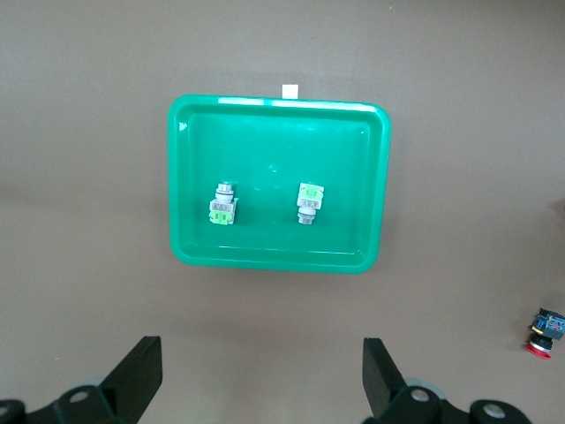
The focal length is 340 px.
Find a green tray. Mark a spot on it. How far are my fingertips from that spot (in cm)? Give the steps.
Where the fingertips would meet: at (263, 345), depth ≈ 16.4 cm
Green tray: at (266, 146), depth ≈ 54.2 cm
Forward = object depth − fingertip depth = 54.2 − 16.4 = 37.8 cm
Right of the fingertips ≈ -2.0 cm
Down from the fingertips ≈ -17.2 cm
Total distance = √(forward² + right² + down²) = √(37.8² + (-2.0)² + (-17.2)²) = 41.6 cm
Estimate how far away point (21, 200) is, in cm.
56.9
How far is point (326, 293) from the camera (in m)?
0.594
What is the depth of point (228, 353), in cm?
62.4
